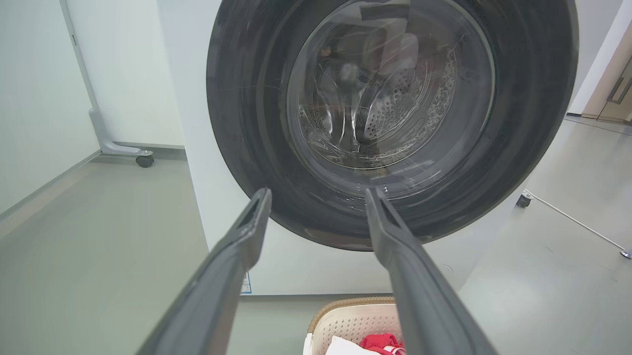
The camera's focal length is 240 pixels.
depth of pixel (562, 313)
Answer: 64.1cm
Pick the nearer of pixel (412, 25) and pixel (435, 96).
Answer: pixel (412, 25)
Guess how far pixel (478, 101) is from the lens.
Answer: 35.9cm
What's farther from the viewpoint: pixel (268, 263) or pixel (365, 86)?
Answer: pixel (268, 263)
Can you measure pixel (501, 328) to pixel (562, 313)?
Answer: 22.8cm
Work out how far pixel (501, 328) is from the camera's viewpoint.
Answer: 59.3cm
